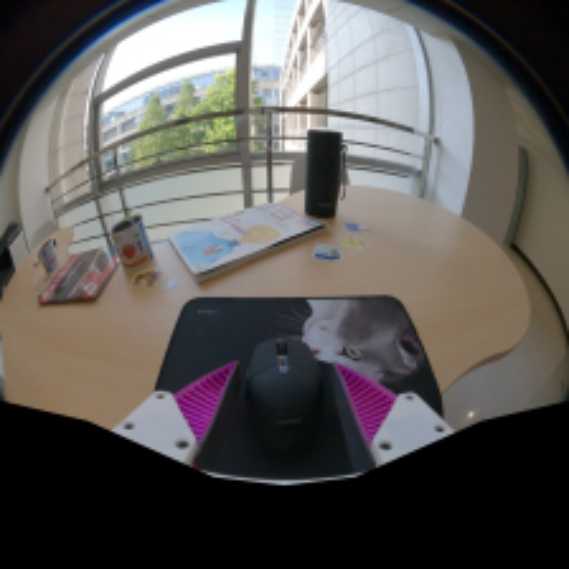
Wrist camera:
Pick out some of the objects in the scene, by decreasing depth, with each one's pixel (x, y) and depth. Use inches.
1. gray chair: [298, 168], 42.6 in
2. black cylindrical speaker: [323, 176], 17.7 in
3. yellow sticker: [351, 242], 16.3 in
4. white book: [214, 247], 14.8 in
5. blue sticker: [168, 283], 12.4 in
6. small plant pot: [130, 237], 12.3 in
7. black mouse pad: [374, 336], 9.3 in

